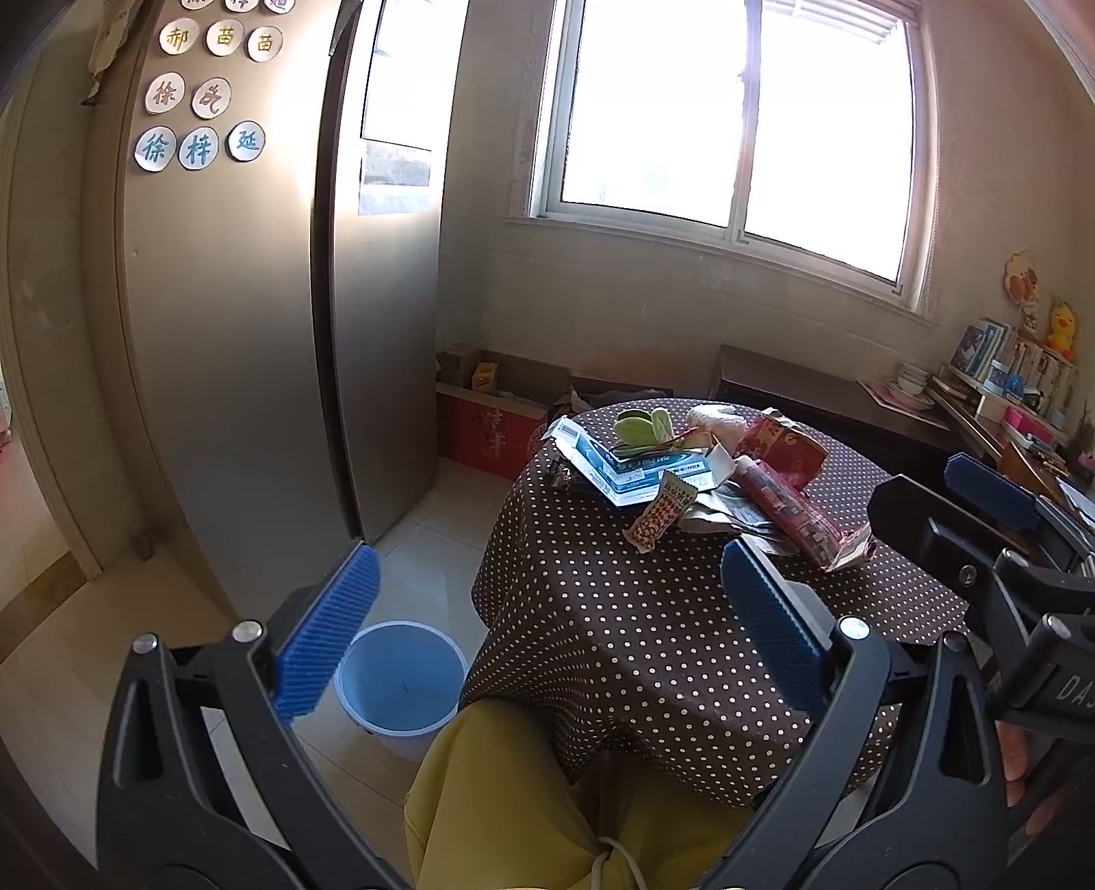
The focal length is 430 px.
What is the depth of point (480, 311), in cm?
167.0
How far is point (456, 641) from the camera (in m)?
1.00
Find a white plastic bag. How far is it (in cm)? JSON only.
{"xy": [719, 422], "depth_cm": 52.2}
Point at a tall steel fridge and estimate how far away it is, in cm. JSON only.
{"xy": [274, 309], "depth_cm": 67.3}
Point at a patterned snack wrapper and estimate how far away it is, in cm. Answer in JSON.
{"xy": [661, 511], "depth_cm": 36.8}
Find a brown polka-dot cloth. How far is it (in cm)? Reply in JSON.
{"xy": [685, 603], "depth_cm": 31.2}
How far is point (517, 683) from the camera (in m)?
0.42
